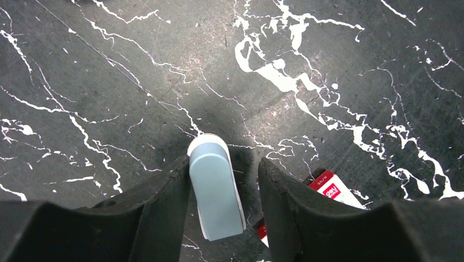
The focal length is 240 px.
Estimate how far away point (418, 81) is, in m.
0.17
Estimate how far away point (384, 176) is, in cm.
18.0
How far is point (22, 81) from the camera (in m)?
0.14
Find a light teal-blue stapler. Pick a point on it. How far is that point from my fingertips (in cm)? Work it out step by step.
Where the fingertips would meet: pixel (223, 161), depth ≈ 14.9 cm
Light teal-blue stapler: pixel (214, 191), depth ≈ 12.5 cm
Ahead = object depth - fingertip depth = 12.5 - 14.9 = -2.4 cm
Right of the fingertips ≈ -0.4 cm
Down from the fingertips ≈ 1.3 cm
Distance = sqrt(ahead^2 + right^2 + down^2) = sqrt((-2.4)^2 + (-0.4)^2 + 1.3^2) = 2.8 cm
